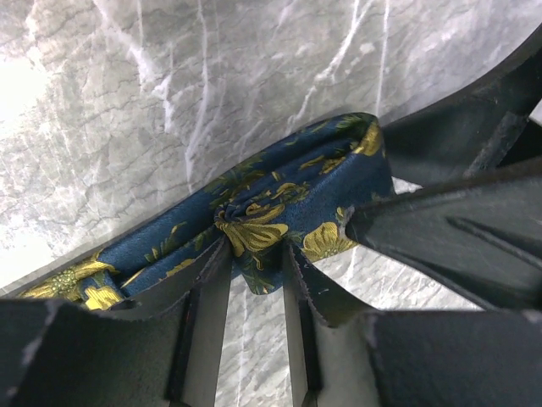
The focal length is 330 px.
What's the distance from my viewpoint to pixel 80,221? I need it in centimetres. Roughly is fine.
14 centimetres
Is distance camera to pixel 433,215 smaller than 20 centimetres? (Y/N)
Y
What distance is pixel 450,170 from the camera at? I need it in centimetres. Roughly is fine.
18 centimetres
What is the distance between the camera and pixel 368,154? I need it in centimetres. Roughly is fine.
14 centimetres
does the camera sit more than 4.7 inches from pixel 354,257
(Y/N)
Y
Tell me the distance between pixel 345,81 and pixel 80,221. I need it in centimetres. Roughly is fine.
14 centimetres
